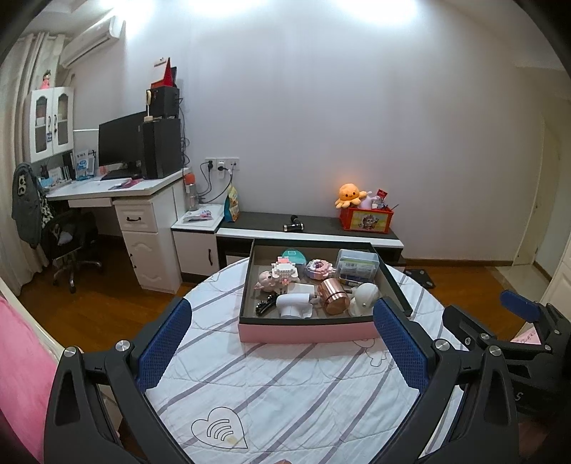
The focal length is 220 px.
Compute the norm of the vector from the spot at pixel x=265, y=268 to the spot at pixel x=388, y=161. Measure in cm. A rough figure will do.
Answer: 135 cm
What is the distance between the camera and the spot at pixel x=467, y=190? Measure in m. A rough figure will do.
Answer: 1.41 m
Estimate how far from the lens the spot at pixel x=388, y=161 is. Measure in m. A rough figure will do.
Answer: 1.39 m
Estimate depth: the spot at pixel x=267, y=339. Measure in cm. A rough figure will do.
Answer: 31 cm
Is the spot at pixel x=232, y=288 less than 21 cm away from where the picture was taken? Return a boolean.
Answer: false
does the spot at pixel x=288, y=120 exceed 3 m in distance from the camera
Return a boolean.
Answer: false
